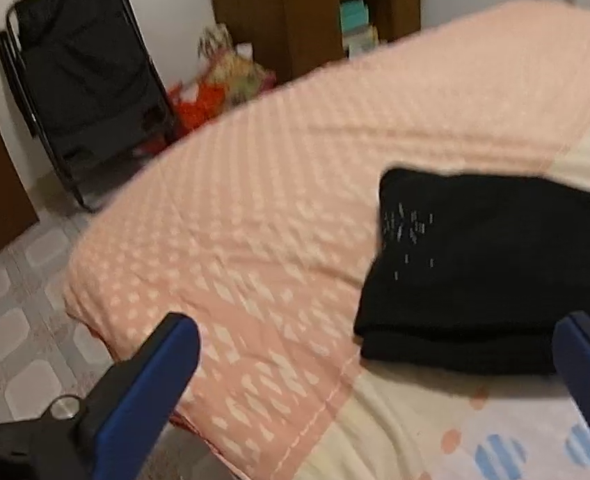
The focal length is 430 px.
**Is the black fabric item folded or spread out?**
Folded

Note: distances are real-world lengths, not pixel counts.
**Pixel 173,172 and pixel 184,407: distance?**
26.6 centimeters.

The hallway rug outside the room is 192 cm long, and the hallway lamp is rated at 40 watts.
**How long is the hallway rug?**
192 cm

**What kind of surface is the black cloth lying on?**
It is lying on a bed with a peach and cream patterned cover.

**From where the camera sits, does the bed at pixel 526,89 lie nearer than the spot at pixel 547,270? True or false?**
False.

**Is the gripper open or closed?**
The gripper is open, with its two fingers spread wide apart.

